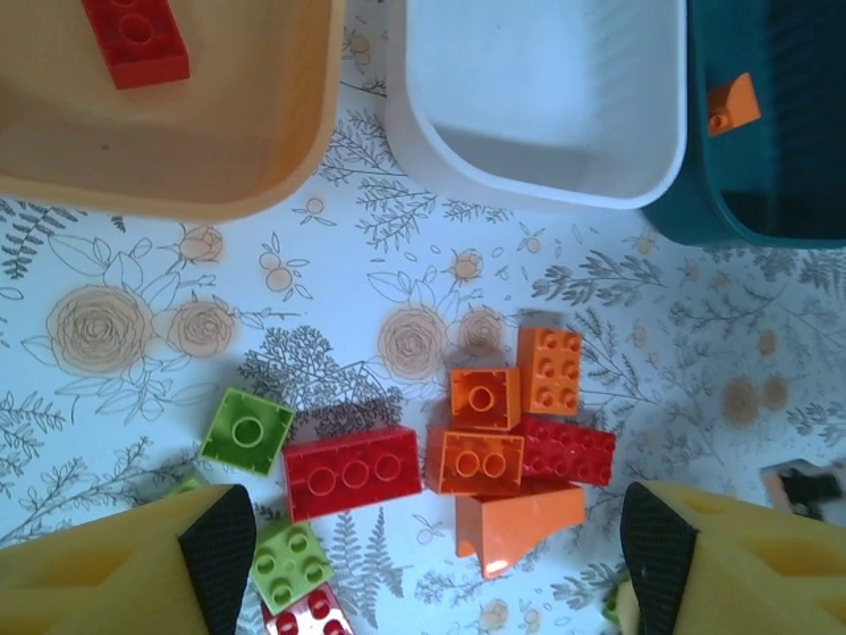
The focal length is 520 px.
How long is the red brick seen at (x=350, y=471) at its longest point in millimeters? Format: JSON

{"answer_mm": 64}

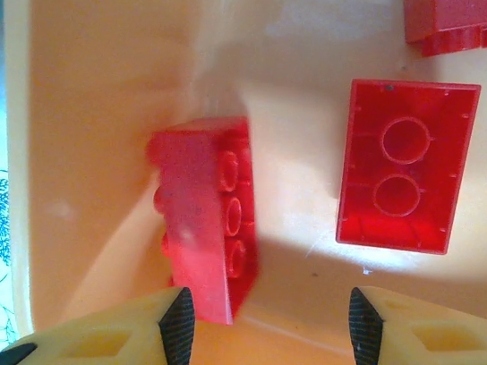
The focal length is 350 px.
How long is the upturned red brick seen at (x=409, y=166) at its longest point in millimeters? Format: JSON

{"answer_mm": 48}

